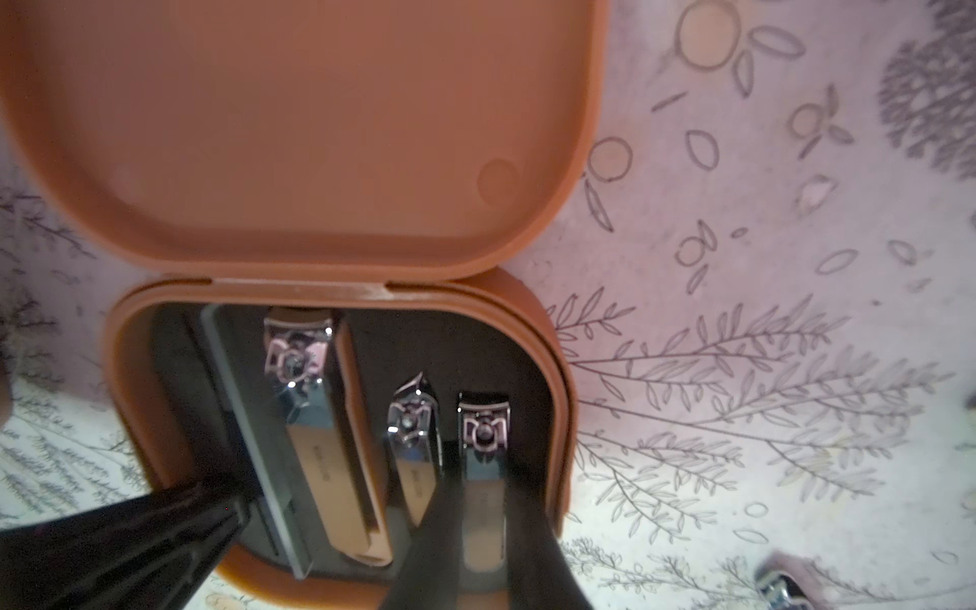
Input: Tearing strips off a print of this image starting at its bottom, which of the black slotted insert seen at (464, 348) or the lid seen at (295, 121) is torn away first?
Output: the black slotted insert
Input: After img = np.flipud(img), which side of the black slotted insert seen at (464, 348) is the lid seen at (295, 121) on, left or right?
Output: left
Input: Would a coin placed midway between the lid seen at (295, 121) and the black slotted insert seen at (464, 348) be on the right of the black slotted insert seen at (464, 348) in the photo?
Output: no
